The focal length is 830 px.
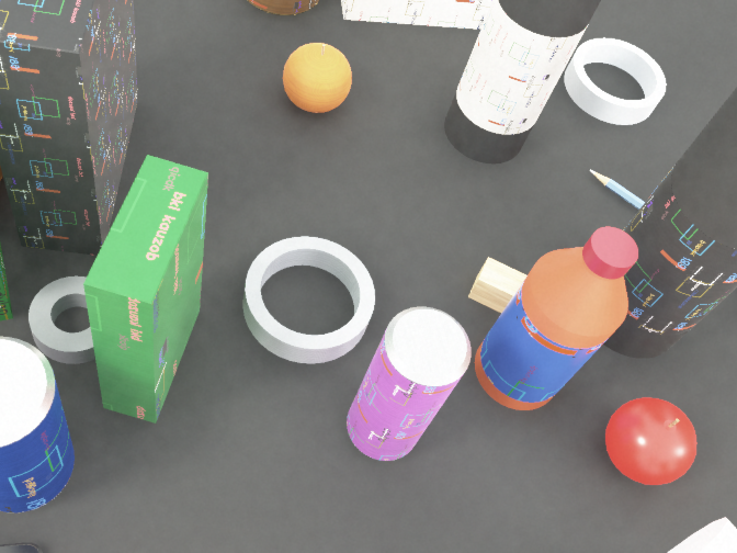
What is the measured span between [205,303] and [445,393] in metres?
0.219

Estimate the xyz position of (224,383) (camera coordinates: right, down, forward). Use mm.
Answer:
(-104, 77, 599)

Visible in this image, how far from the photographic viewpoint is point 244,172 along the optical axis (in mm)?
704

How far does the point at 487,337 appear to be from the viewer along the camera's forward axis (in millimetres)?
631

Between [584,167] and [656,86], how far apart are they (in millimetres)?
127

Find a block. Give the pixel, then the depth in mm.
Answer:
(496, 284), 660 mm

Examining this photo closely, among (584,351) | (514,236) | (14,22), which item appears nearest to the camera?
(14,22)

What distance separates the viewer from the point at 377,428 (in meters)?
0.549

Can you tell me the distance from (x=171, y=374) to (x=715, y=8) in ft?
2.470

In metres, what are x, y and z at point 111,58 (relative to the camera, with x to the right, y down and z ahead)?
(-0.176, -0.149, 0.566)

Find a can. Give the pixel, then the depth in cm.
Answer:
(2,422), 43.0 cm

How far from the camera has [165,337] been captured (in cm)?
50.6

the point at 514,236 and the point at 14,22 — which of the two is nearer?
the point at 14,22

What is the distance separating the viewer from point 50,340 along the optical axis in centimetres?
56.9

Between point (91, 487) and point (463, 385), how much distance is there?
0.910ft

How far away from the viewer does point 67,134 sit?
0.518m

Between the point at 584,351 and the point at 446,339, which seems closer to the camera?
the point at 446,339

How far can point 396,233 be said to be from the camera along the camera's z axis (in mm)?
703

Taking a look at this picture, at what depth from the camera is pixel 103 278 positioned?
1.435ft
